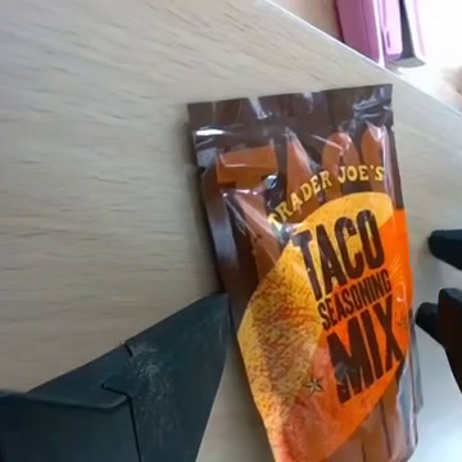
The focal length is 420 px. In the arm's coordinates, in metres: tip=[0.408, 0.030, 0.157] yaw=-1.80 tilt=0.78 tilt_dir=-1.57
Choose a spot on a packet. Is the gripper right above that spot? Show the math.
Packet: pixel (295, 148)
Going straight down, the gripper lands at: (302, 298)
Error right in the image ≈ 0.001 m
Error up in the image ≈ 0.041 m
Image right, in the arm's axes = (cos(yaw), sin(yaw)) = (cos(-1.80), sin(-1.80)) = (-0.227, -0.974)
Image up, in the arm's axes = (-sin(yaw), cos(yaw)) = (0.974, -0.227)
Move = error right · image right + error up · image up = 0.001 · (-0.227, -0.974) + 0.041 · (0.974, -0.227) = (0.040, -0.010) m
New position = tip + move = (0.408, 0.030) + (0.040, -0.010) = (0.448, 0.020) m
Length of the move = √(0.040² + (-0.010)²) = 0.041 m
Lined up (within 0.02 m)? 0.041 ≥ 0.02, so no
